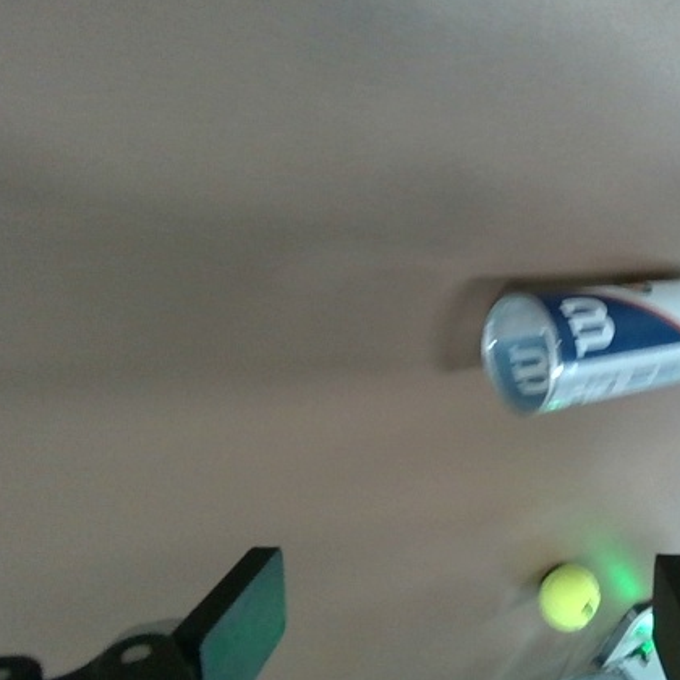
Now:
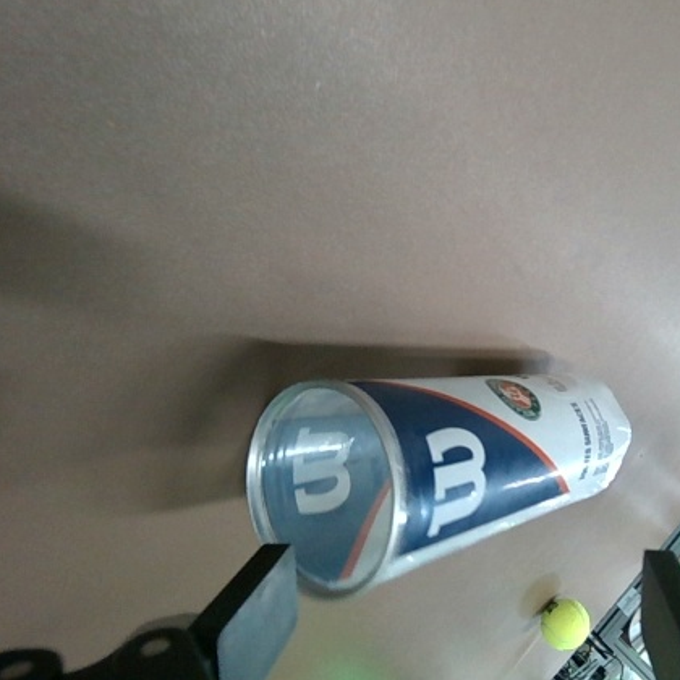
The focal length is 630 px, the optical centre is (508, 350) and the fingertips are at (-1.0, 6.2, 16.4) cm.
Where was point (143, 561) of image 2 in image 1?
[433, 407]
